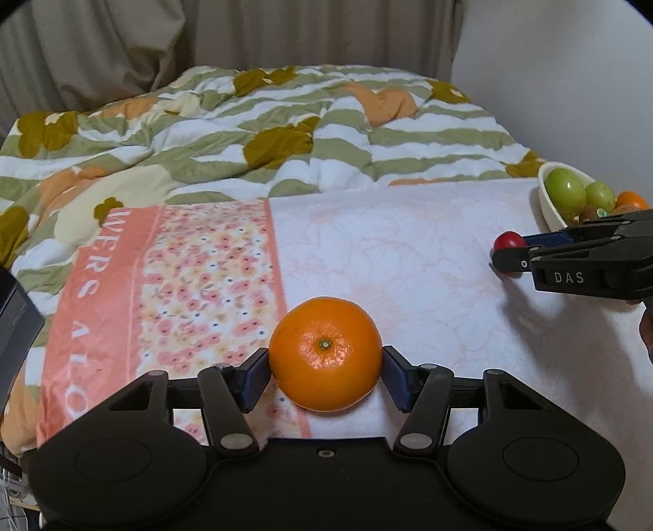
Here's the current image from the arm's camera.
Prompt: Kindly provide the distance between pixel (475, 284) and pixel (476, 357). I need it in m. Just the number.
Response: 0.060

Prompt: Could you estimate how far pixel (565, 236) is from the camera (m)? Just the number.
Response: 0.182

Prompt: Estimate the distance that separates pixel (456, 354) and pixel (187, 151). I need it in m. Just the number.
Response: 0.662

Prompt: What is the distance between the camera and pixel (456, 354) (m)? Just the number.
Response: 0.186

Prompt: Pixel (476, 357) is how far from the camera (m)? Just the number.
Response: 0.185

